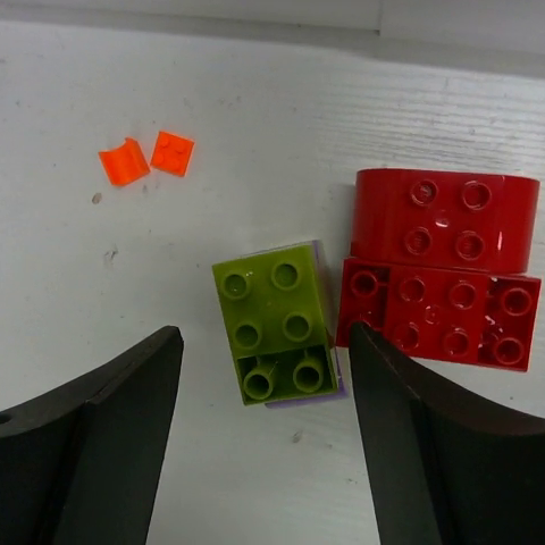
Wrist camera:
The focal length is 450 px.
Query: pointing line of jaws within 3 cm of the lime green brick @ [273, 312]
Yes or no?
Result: yes
